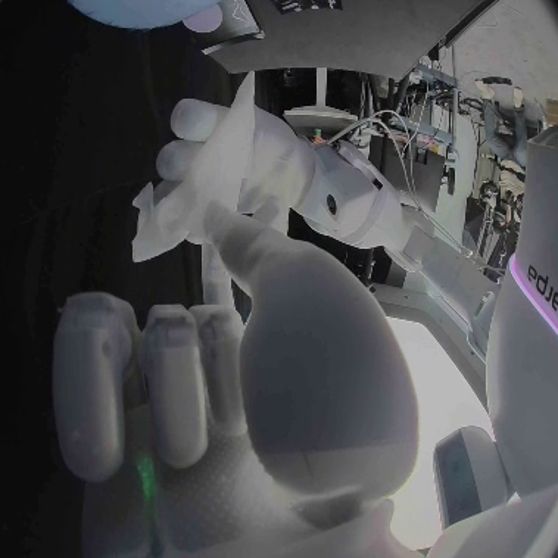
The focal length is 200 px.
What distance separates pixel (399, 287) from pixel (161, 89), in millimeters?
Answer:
3336 millimeters
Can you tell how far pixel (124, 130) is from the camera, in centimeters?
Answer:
46.9 centimeters
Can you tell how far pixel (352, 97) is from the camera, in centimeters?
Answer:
139.1 centimeters
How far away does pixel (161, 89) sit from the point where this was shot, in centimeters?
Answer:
57.7 centimeters
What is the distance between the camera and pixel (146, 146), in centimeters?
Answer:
58.4 centimeters
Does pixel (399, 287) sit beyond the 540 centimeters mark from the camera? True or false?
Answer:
false
